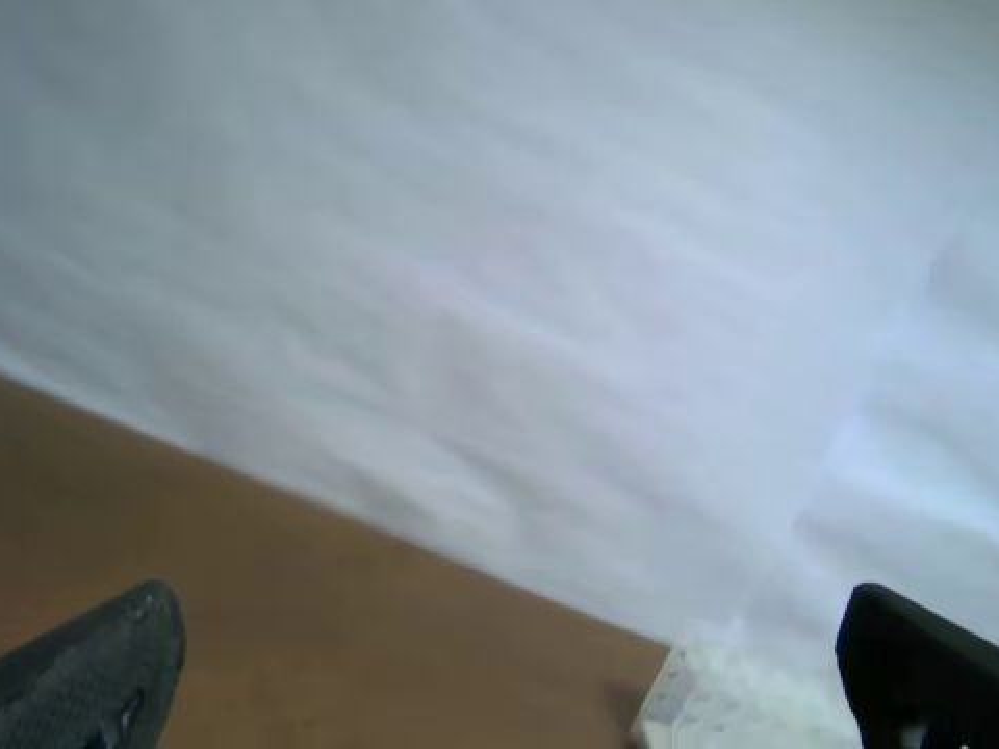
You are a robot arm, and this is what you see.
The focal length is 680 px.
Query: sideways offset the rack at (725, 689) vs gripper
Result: 5.3 in to the right.
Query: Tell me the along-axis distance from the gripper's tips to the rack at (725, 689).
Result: 10.0 in.
